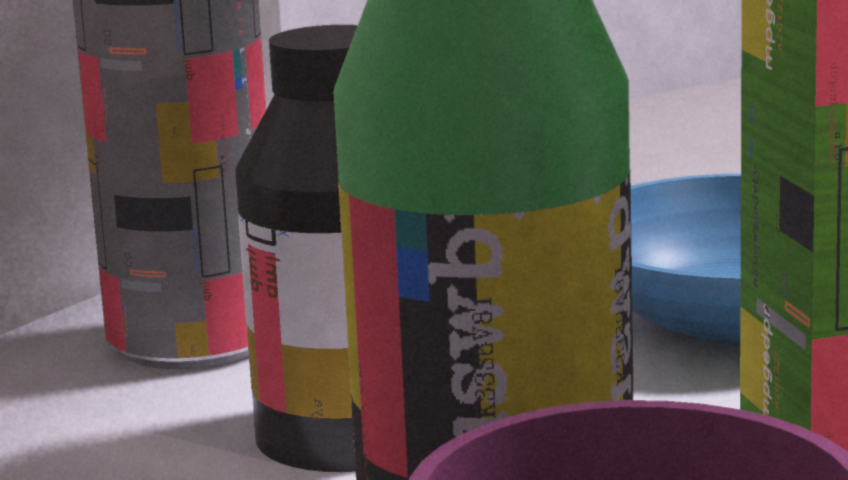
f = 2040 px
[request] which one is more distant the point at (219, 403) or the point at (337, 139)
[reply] The point at (219, 403)
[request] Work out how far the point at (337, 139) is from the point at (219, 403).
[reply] 19.8 centimetres
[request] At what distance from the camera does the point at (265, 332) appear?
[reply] 52.3 centimetres
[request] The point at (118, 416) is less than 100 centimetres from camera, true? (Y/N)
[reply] Y
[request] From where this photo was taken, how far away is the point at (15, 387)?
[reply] 59.2 centimetres
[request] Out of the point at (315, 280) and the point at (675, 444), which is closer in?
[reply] The point at (675, 444)
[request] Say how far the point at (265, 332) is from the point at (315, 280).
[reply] 2.3 centimetres
